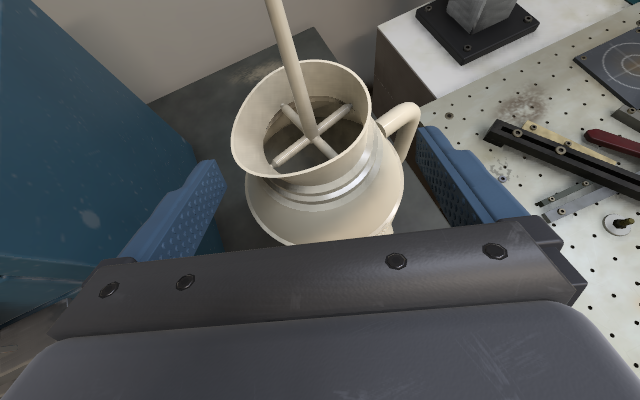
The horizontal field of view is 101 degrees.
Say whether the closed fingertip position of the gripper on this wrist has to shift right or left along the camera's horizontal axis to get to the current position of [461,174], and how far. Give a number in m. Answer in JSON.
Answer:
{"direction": "right", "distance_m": 0.056}

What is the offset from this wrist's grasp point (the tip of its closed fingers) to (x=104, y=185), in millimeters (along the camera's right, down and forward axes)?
(-184, 10, 81)

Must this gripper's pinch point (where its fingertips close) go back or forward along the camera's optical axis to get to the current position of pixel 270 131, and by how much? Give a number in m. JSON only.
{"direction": "forward", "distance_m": 0.075}

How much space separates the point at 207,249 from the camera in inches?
14.22

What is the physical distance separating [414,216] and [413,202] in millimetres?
22

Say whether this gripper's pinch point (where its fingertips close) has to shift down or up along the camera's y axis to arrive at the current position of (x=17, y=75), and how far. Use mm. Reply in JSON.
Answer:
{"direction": "up", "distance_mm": 70}

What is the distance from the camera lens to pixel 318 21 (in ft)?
1.934

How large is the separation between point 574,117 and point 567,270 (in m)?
0.445

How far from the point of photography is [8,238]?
144 mm

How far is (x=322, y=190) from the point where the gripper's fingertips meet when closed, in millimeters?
20

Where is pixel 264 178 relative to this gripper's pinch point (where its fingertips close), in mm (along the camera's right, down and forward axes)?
(-34, 9, 25)

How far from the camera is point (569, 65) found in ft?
1.312

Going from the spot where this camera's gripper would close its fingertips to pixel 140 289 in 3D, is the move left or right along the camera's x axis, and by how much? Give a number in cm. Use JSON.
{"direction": "left", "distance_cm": 4.1}

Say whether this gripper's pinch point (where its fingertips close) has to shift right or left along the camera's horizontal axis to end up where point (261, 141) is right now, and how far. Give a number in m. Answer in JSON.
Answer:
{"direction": "left", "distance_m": 0.035}

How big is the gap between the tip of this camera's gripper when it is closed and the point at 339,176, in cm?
1.8

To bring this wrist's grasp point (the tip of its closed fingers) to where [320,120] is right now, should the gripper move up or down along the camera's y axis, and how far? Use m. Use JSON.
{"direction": "up", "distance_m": 0.055}

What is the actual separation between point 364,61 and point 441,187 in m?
0.746

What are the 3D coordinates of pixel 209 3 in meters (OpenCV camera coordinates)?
(-0.196, -0.348, 0.474)

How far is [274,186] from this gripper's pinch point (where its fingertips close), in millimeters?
37

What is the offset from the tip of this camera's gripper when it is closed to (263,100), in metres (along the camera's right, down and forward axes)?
(-0.032, -0.040, 0.016)
